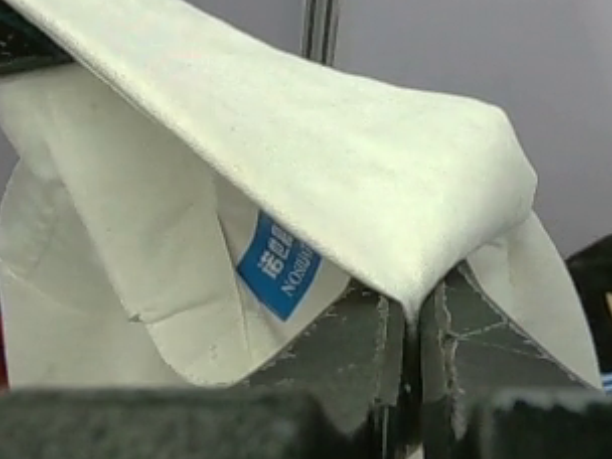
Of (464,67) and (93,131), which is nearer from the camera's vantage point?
(93,131)

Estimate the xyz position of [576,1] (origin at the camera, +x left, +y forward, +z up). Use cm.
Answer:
(-25.4, 69.9, 21.5)

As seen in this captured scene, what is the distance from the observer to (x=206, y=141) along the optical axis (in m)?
0.128

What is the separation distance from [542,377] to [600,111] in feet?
2.313

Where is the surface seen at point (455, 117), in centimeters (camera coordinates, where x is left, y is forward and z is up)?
(-2.5, 12.9, 1.9)

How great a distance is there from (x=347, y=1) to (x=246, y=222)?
809 mm

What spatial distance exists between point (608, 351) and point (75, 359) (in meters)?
0.566

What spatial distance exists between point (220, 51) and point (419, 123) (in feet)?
0.145

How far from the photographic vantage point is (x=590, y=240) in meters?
0.790

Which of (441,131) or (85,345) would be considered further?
(85,345)

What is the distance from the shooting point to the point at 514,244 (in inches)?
5.59

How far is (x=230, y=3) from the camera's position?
0.911m

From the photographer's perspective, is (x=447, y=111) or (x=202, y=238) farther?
(x=202, y=238)

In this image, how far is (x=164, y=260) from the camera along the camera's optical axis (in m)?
0.227

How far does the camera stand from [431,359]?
0.282ft

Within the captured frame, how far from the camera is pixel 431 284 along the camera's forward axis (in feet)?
0.353

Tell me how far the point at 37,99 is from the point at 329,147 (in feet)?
0.436

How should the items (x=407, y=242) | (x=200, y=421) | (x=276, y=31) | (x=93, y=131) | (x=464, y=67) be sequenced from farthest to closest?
(x=276, y=31)
(x=464, y=67)
(x=93, y=131)
(x=407, y=242)
(x=200, y=421)

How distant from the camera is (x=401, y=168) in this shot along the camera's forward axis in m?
0.118

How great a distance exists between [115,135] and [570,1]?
594mm

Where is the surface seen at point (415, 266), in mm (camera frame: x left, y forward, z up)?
(-15, 106, -5)

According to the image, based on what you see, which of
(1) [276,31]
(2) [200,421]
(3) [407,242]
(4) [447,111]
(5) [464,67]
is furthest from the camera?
(1) [276,31]

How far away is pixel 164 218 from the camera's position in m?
0.228
